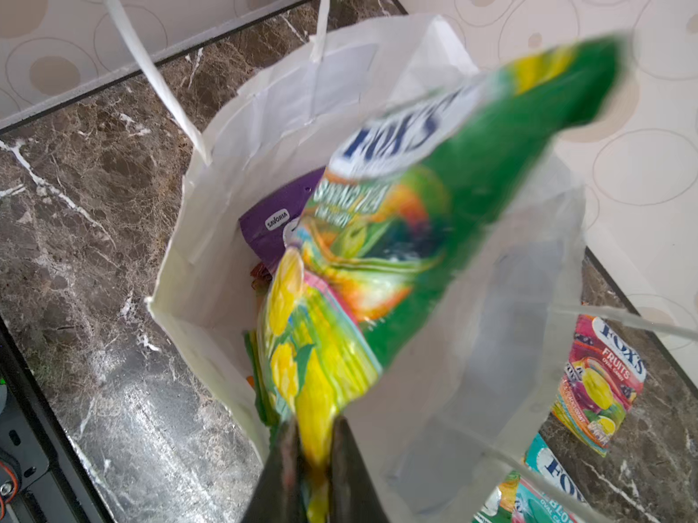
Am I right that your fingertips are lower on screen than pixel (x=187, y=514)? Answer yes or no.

No

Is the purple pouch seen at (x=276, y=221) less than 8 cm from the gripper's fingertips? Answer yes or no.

No

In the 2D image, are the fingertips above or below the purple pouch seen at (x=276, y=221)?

Below

